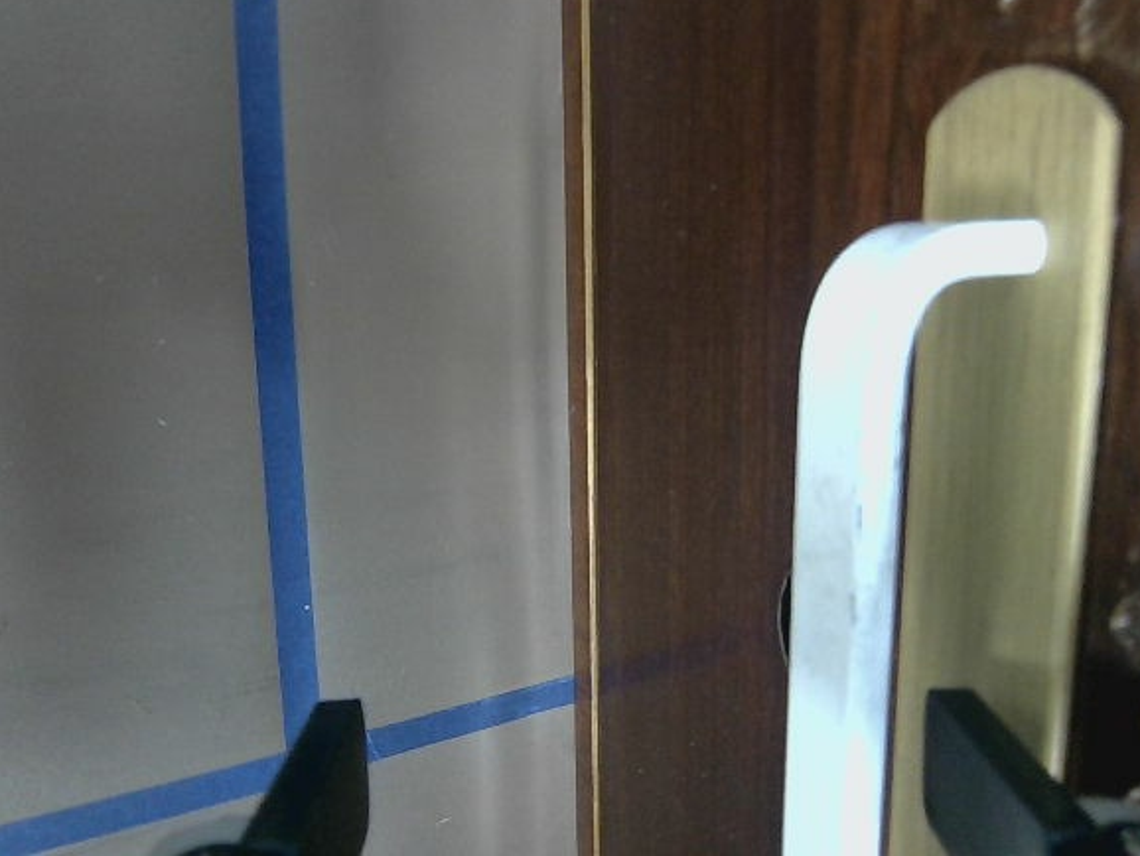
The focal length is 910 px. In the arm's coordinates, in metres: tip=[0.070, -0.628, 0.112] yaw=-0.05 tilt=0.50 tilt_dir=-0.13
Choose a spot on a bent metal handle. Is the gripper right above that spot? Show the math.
Bent metal handle: at (874, 294)
Where the gripper would land: (418, 538)
Error right in the picture: about 0.009 m
Error up in the picture: about 0.075 m
Picture right, in the arm's axes = (cos(yaw), sin(yaw)) = (cos(-0.05), sin(-0.05)) = (0.999, -0.050)
Picture up, in the arm's axes = (-sin(yaw), cos(yaw)) = (0.050, 0.999)
Move = error right * picture right + error up * picture up = 0.009 * (0.999, -0.050) + 0.075 * (0.050, 0.999) = (0.013, 0.074) m
New position = tip + move = (0.070, -0.628) + (0.013, 0.074) = (0.083, -0.554) m
Distance to move = sqrt(0.013^2 + 0.074^2) = 0.075 m
Lined up (within 0.02 m)? 0.075 >= 0.02, so no
